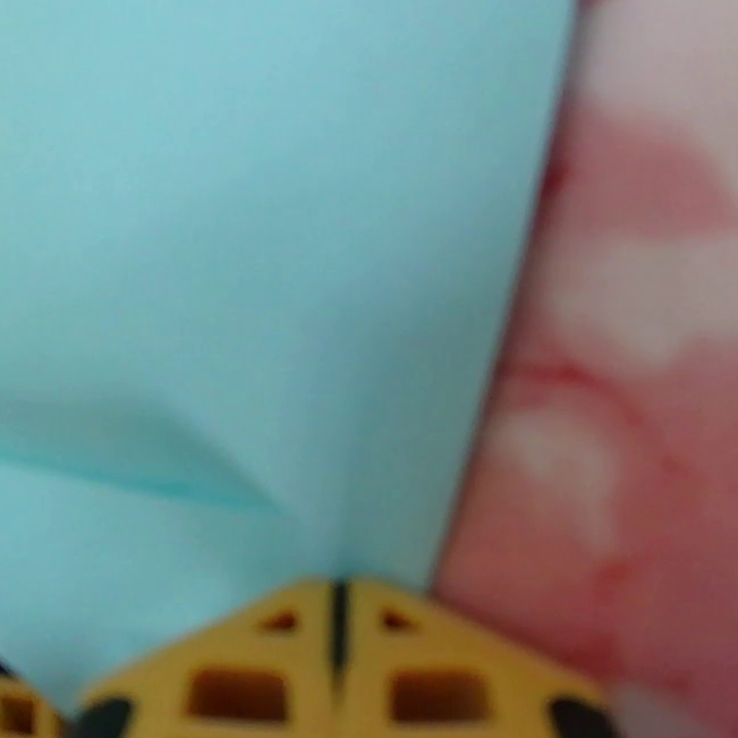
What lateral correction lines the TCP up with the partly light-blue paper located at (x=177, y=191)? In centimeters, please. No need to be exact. Approximately 2 cm left.
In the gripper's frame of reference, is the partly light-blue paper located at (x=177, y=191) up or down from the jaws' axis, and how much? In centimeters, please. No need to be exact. Move 5 cm up.
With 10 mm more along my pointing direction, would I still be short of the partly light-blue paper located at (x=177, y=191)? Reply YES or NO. YES
